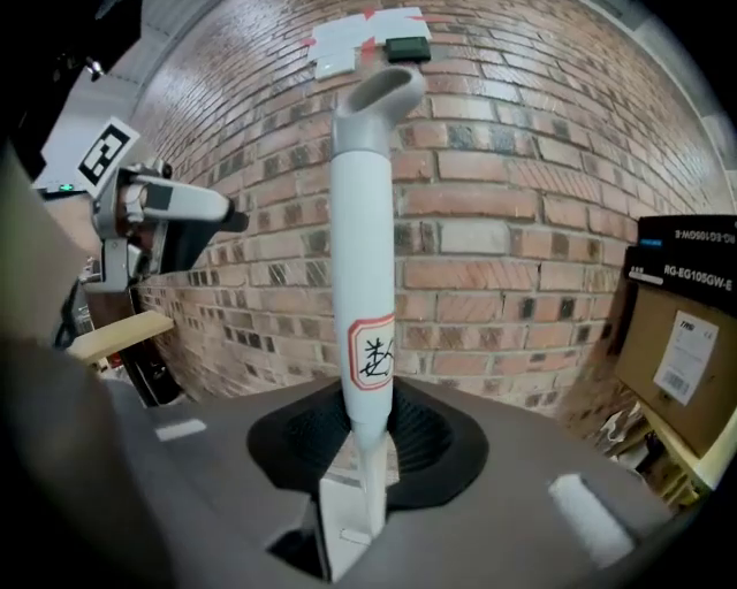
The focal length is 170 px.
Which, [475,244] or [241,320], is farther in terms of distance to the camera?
[241,320]

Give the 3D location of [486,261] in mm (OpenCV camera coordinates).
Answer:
(189, -49, 253)

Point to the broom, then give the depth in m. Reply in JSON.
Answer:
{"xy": [363, 264], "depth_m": 0.063}

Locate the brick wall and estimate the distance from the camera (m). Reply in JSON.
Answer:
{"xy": [519, 231], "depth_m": 0.227}

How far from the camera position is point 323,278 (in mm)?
328

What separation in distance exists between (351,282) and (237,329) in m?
0.539

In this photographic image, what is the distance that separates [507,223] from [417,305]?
205mm

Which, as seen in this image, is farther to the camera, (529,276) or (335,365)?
(335,365)

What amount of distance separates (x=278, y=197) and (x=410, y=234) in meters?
0.276

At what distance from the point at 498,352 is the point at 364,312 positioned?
0.343 meters

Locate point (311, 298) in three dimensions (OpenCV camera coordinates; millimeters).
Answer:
(-120, 14, 344)

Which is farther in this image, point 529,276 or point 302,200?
point 302,200

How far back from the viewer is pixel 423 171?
0.795 feet

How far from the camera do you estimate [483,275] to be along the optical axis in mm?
259

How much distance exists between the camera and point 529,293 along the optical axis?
0.801 feet

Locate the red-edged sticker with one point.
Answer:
(371, 351)

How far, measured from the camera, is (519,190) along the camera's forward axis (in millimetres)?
210

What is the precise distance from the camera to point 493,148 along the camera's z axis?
0.203 m

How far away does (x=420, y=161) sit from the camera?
0.783ft

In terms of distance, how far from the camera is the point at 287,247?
1.085 ft
